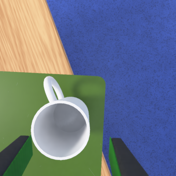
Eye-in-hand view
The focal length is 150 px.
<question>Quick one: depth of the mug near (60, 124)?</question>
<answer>Roughly 26.7 cm.</answer>
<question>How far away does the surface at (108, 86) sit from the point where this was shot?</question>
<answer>94.1 cm, roughly.</answer>
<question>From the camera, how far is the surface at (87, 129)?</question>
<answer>16.7 cm.</answer>
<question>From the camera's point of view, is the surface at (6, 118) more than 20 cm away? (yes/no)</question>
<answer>Yes.</answer>
